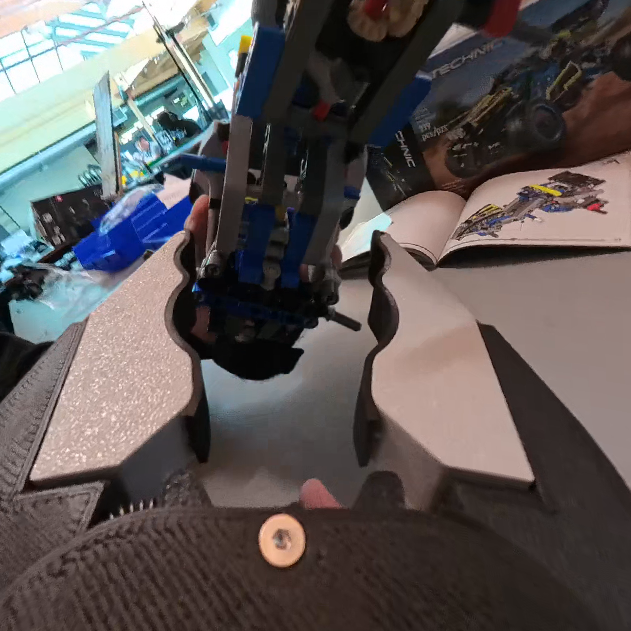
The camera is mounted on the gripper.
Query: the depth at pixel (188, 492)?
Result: 6.0 cm
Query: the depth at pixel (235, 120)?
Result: 12.9 cm
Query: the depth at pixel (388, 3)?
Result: 9.2 cm
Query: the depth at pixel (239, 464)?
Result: 28.6 cm
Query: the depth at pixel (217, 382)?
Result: 37.4 cm
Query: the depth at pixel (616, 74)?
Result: 30.0 cm
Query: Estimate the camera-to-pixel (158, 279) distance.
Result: 10.0 cm
